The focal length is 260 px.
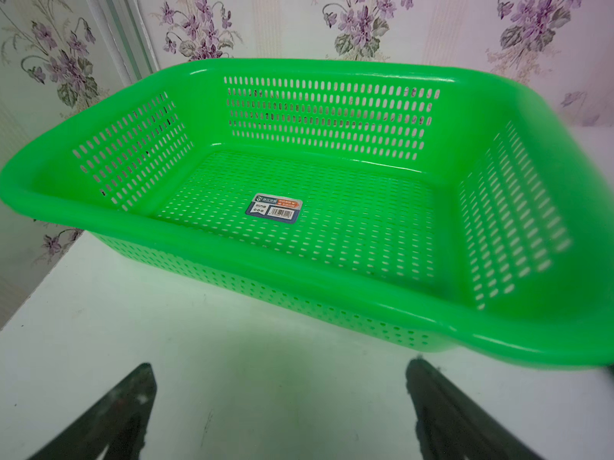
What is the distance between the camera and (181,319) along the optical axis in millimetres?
194

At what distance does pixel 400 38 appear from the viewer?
0.351 m

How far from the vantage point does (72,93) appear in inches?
11.15

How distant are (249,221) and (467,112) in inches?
9.04

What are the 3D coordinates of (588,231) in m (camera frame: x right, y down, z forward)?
(0.129, 0.000, 0.132)

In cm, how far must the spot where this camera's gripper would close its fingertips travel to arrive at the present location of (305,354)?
9.0

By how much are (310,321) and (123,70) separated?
1.379ft

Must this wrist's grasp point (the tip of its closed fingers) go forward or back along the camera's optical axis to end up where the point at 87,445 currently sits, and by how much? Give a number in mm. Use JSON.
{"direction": "back", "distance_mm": 38}

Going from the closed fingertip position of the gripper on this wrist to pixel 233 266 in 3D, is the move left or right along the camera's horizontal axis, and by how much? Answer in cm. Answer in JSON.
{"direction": "left", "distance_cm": 2.5}

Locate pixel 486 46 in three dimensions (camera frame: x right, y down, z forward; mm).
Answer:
(230, -223, 356)

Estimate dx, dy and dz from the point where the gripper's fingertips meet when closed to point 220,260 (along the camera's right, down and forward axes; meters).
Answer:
(-0.031, -0.036, 0.020)

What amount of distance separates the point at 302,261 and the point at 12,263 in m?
0.316

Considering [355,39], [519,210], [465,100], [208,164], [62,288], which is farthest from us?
[355,39]

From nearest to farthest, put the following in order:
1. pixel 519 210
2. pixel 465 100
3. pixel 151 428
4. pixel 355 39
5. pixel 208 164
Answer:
pixel 151 428
pixel 519 210
pixel 465 100
pixel 208 164
pixel 355 39

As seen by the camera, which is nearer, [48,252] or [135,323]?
[135,323]

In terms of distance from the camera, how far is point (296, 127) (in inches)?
12.48

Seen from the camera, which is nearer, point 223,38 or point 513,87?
point 513,87

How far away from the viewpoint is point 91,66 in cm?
30.3

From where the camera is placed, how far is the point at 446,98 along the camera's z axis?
10.25 inches

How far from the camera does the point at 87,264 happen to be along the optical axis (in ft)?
0.740

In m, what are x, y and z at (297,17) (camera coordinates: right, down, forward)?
(-0.014, -0.265, 0.341)

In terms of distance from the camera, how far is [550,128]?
18.4 cm

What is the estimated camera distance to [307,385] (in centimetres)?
16.8

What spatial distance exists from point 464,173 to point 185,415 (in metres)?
0.300

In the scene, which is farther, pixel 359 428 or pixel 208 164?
pixel 208 164

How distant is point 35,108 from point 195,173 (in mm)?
170

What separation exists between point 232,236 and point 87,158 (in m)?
0.141
